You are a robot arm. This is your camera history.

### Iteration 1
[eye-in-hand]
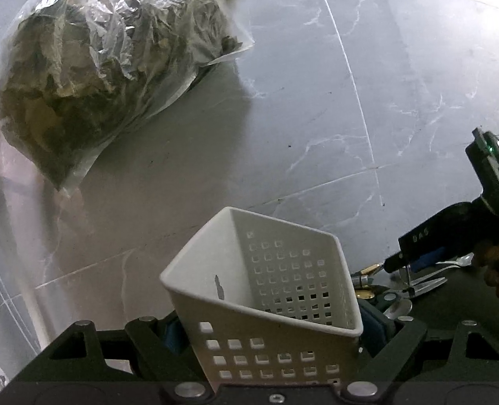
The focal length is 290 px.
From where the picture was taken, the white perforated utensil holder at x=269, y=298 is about 0.211 m away.
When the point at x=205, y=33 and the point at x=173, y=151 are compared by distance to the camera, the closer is the point at x=205, y=33.
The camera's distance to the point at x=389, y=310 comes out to 0.282 m.

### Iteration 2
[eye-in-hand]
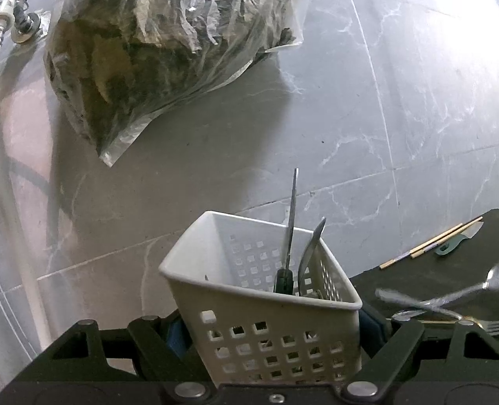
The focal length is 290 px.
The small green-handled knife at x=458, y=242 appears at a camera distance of 0.390 m.
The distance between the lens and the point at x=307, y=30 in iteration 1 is 0.340 m.

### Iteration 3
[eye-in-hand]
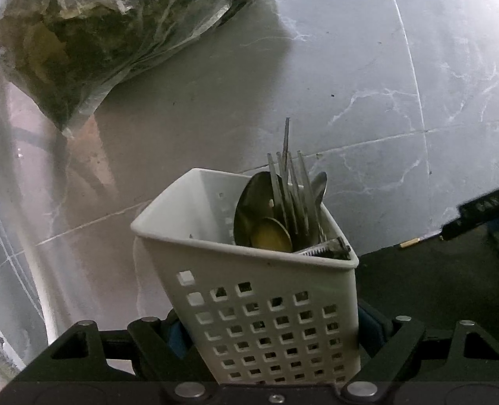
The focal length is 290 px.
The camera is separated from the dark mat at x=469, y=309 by 0.197 m.
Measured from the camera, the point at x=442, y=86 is 0.294 m away.
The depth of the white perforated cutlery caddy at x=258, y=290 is 0.099 m.
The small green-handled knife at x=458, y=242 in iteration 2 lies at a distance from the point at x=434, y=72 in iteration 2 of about 0.302 m.
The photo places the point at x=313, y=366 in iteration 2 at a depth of 0.109 m.

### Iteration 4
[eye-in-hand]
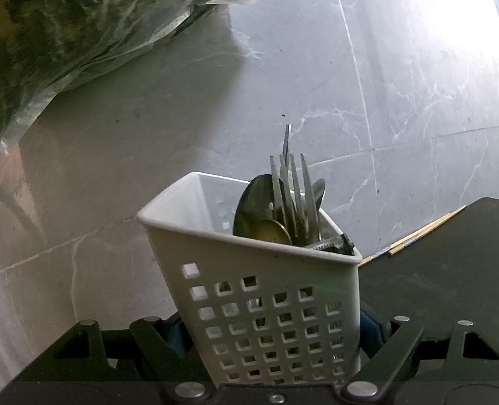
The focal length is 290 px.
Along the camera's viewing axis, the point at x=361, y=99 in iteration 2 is 0.377 m out.
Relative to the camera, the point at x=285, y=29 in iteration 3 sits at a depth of 0.275 m.
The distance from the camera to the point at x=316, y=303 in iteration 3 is 0.097 m.
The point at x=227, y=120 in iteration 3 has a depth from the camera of 0.301 m.
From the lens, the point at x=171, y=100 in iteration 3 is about 0.291 m away.
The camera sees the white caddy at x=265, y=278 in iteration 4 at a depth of 0.107 m.
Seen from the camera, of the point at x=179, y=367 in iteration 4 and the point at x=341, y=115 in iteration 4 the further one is the point at x=341, y=115 in iteration 4.
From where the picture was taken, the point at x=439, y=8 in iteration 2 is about 0.401 m away.
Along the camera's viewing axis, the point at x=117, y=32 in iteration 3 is 0.156 m out.
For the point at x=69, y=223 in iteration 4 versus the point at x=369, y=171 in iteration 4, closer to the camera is the point at x=69, y=223 in iteration 4.
